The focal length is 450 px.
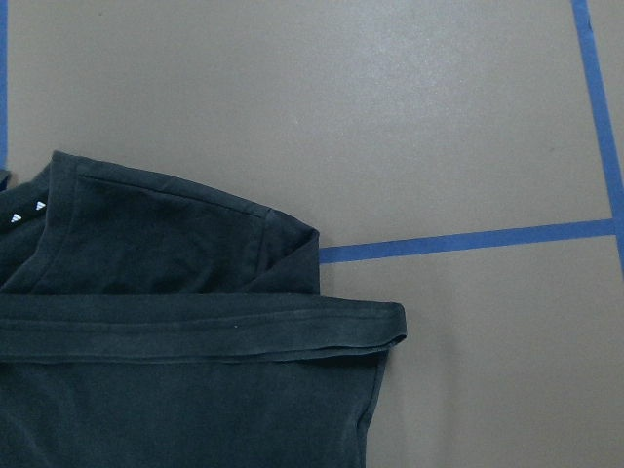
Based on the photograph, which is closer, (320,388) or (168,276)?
(320,388)

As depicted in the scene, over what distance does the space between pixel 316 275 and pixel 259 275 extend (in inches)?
1.37

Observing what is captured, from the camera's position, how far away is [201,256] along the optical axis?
285mm

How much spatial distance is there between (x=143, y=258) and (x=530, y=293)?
24.0 cm

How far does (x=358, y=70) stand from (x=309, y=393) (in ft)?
0.679

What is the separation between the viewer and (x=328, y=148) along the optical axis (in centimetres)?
29.3

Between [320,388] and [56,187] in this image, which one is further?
[56,187]

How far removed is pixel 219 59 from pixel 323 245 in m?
0.145

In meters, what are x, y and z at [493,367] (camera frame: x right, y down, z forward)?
(0.107, 0.080, 0.267)

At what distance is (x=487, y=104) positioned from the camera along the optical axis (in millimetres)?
290

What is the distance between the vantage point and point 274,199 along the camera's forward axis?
29.1 cm

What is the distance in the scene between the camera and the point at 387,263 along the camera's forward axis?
0.280 meters

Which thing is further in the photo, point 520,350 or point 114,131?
point 114,131

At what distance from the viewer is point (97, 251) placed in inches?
11.43

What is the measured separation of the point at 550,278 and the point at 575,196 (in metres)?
0.054

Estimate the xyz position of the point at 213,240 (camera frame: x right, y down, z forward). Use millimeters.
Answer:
(-63, 5, 285)

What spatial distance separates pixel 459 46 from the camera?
0.297 m

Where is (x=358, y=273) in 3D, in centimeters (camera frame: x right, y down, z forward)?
(2.8, 2.6, 28.1)

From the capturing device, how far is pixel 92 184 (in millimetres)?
290

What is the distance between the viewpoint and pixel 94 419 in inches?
10.70

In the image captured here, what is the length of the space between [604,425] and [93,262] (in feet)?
1.064
